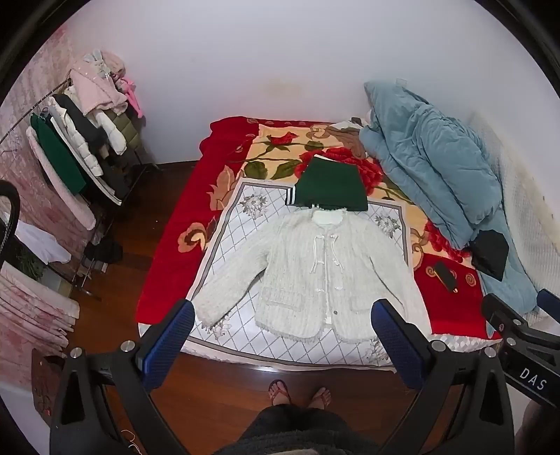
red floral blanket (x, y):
(x=175, y=217)
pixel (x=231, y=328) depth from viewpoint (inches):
26
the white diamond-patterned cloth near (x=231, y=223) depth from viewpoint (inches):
36
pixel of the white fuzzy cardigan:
(x=315, y=272)
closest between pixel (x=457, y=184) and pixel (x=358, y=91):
pixel (x=457, y=184)
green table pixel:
green table not found
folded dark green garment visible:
Y
